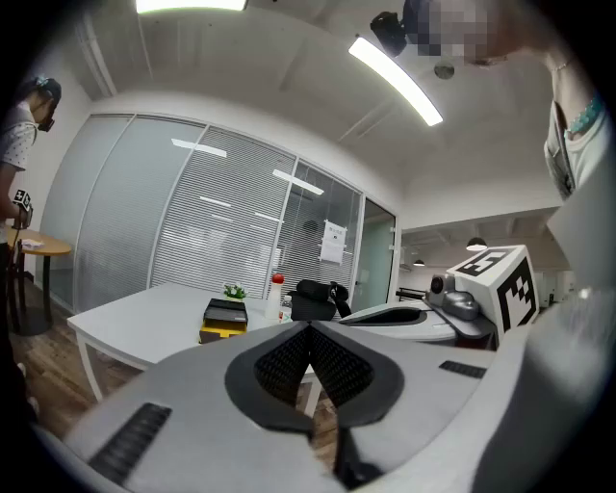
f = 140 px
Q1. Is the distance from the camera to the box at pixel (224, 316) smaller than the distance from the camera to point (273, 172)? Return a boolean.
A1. True

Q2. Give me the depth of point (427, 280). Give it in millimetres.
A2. 3834

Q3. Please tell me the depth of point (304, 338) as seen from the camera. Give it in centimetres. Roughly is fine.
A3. 10

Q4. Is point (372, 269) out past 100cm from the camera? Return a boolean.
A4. True

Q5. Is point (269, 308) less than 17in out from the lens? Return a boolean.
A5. False

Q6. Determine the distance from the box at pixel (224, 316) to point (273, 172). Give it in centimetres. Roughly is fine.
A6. 146

